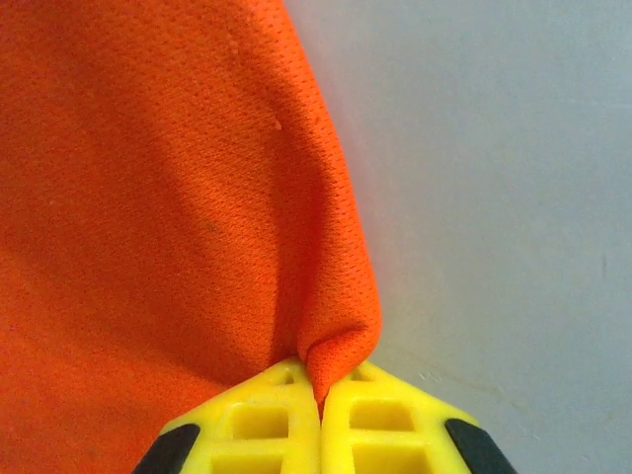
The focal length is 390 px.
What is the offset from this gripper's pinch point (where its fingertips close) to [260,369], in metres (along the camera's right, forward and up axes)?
(-0.015, 0.000, 0.003)

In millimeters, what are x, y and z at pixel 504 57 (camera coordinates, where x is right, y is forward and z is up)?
(33, 67, 31)

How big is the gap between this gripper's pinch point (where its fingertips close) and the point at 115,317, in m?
0.056

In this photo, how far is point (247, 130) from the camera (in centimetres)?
7.6

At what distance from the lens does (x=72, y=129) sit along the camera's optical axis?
0.267ft

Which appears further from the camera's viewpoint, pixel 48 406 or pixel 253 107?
pixel 48 406

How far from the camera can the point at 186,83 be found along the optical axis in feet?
0.240

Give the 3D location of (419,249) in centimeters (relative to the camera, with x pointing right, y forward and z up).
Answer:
(2.1, 8.1, -0.3)

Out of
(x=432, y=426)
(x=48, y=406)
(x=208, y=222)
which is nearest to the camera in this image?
(x=432, y=426)

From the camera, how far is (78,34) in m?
0.072

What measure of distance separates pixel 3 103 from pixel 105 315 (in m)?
0.053

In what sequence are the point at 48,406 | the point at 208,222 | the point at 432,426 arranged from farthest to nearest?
the point at 48,406 > the point at 208,222 > the point at 432,426

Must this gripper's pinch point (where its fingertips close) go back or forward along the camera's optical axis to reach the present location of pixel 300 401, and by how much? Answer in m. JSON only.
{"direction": "back", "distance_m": 0.023}

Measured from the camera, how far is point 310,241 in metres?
0.081

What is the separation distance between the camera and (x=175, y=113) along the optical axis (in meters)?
0.075

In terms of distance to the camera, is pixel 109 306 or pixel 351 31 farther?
pixel 109 306

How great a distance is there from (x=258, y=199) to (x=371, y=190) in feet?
0.078

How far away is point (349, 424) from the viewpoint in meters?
0.064

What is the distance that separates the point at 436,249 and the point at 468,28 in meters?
0.041

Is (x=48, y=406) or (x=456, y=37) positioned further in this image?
(x=48, y=406)

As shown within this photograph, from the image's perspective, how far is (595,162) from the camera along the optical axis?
7.0cm

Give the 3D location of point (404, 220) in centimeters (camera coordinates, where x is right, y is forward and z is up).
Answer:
(1.8, 7.9, 0.3)

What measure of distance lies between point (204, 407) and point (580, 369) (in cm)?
7.9

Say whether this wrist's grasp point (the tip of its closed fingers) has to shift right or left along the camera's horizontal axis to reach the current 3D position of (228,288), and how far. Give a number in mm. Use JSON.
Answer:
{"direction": "left", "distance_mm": 21}

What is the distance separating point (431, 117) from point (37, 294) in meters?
0.105

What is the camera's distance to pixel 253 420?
7.2 cm

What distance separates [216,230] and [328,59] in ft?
0.134
